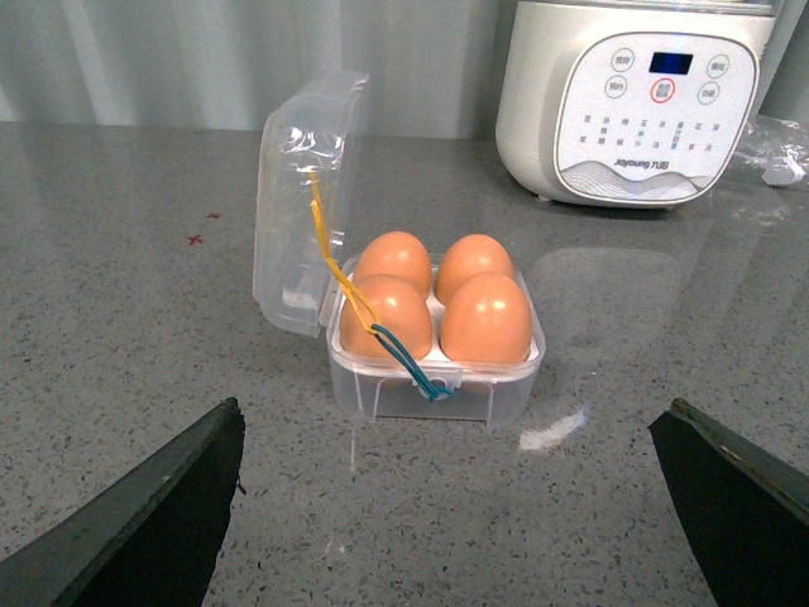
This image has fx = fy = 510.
Could you tell me the side and height adjustment to line the gripper up with the box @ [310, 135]?
The alignment correction needed for the box in the gripper's frame is 40 millimeters to the left and 36 millimeters up.
hmm, the egg @ [487, 325]... left of my hand or right?
Relative to my fingers, the egg @ [487, 325] is on my right.
Give me the range from the camera to the box.
Looking through the camera, the box is about 169 millimeters away.
Robot self-check: advance 200 millimeters in gripper direction; still short of the egg @ [487, 325]? True or false?
False.
